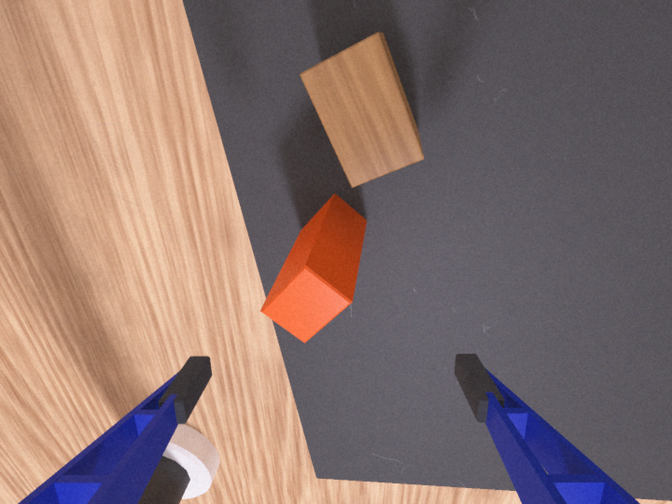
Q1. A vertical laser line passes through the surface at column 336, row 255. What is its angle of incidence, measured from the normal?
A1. Around 90°.

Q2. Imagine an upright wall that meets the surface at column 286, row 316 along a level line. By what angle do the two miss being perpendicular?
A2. Around 0°.

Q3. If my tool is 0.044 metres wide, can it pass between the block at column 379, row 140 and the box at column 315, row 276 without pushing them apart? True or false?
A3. False.

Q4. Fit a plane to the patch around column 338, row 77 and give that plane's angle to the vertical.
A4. Around 90°.

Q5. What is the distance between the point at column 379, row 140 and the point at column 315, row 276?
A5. Around 0.057 metres.

